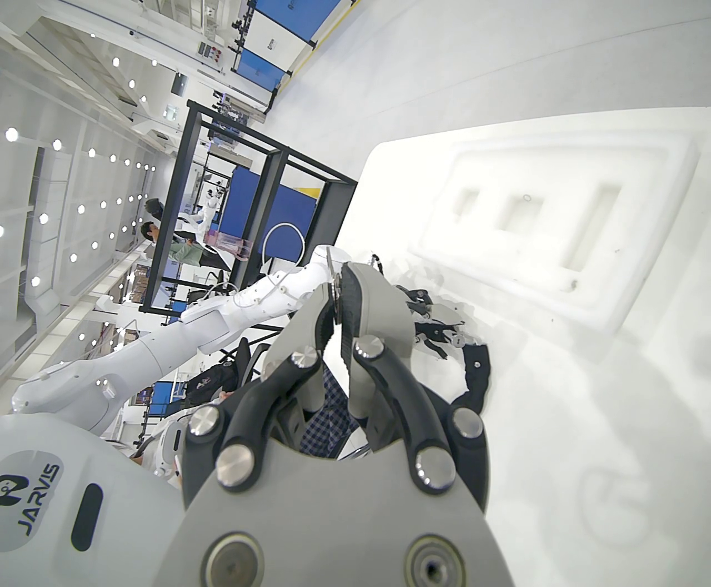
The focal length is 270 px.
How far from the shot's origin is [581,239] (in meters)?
0.277

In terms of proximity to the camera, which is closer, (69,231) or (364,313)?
(364,313)

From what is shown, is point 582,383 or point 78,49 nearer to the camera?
point 582,383

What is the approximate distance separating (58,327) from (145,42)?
5085 millimetres

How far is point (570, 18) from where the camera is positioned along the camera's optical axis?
0.915 meters

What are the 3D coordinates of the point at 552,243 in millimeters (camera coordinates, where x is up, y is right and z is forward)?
(45, 251, 302)

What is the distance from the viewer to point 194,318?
0.538 m

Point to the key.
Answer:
[334,274]

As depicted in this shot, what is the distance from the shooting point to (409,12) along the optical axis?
1.902 m

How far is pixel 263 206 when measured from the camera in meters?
1.094

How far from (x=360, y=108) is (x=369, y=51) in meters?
0.633

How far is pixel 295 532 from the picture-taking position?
49 millimetres

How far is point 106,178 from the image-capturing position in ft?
16.997

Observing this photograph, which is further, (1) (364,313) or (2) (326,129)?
(2) (326,129)

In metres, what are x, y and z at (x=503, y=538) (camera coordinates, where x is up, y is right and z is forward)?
(-0.316, 0.198, 0.291)

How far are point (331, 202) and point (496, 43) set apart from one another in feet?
3.758

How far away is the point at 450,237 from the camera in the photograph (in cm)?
42.5

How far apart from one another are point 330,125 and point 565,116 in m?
2.749
